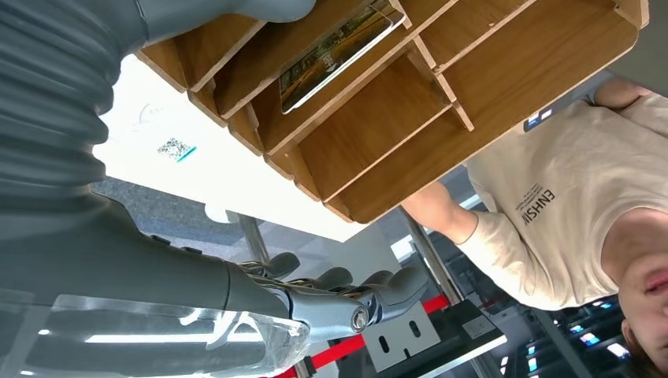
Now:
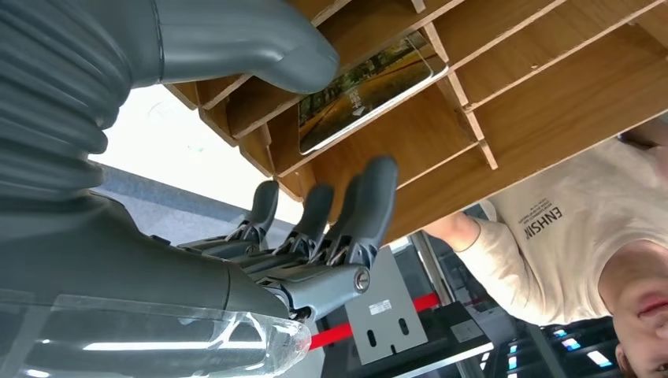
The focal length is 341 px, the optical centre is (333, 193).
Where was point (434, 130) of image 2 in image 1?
[410, 99]
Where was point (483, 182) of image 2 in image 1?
[462, 145]
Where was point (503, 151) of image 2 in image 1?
[478, 113]
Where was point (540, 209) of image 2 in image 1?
[533, 195]
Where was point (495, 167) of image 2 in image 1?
[471, 128]
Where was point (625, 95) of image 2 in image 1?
[582, 48]
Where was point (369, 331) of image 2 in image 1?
[381, 337]
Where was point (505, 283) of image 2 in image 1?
[510, 271]
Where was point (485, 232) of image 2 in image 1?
[483, 222]
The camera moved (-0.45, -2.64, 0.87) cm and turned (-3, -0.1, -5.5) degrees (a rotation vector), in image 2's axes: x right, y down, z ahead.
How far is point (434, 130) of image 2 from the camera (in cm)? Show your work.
In image 1: (410, 99)
Lens distortion: small
Without the rotation = (410, 99) rotated by (3, 0.1, 5.5) degrees = (421, 88)
Parallax in y = 88 - 130 = -42 px
Pixels from centre = 88 - 193 = -105 px
Depth = (focal length * move down - pixels from centre * move ahead) / parallax = (341 * (-2.64) - (-105) * 0.87) / (-42) = (-900.24 - (-91.35)) / (-42) = -808.89 / (-42) = 19.3 cm
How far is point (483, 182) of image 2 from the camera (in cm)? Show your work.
In image 1: (462, 145)
Lens distortion: small
Without the rotation = (462, 145) rotated by (3, 0.1, 5.5) degrees = (469, 139)
Parallax in y = 139 - 182 = -43 px
Pixels from centre = 139 - 193 = -54 px
Depth = (focal length * move down - pixels from centre * move ahead) / parallax = (341 * (-2.64) - (-54) * 0.87) / (-43) = (-900.24 - (-46.98)) / (-43) = -853.26 / (-43) = 19.8 cm
